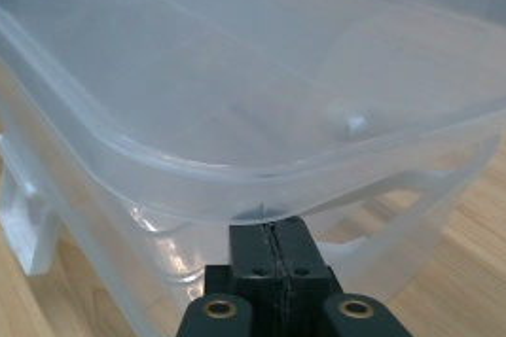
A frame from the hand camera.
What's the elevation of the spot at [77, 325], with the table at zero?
0.000 meters
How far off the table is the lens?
0.232 meters
